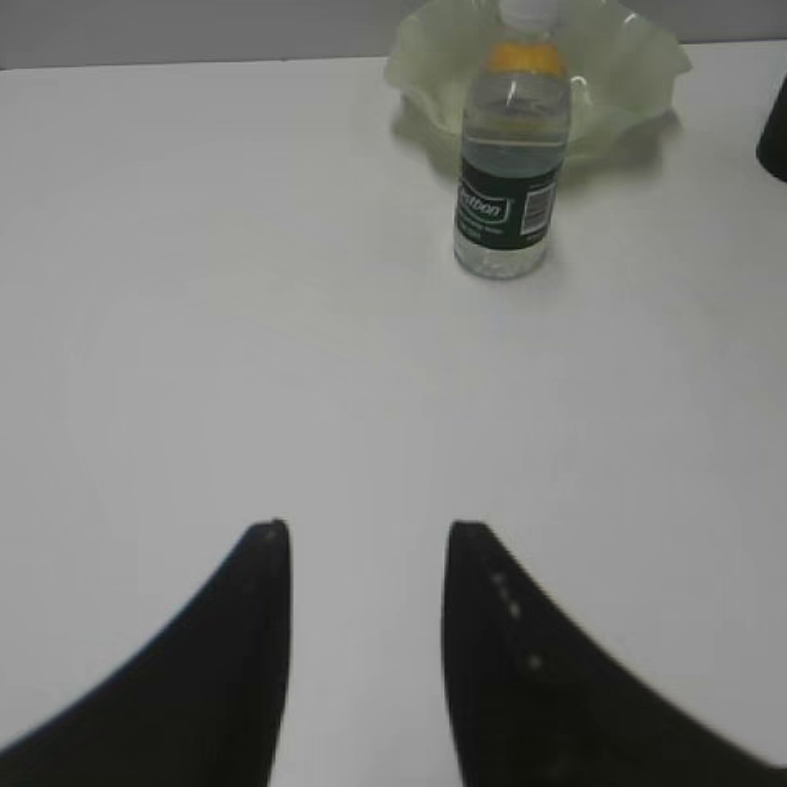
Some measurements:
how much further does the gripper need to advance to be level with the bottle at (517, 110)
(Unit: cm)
Approximately 34.1 centimetres.
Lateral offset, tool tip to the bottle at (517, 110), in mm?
Right by 84 millimetres.
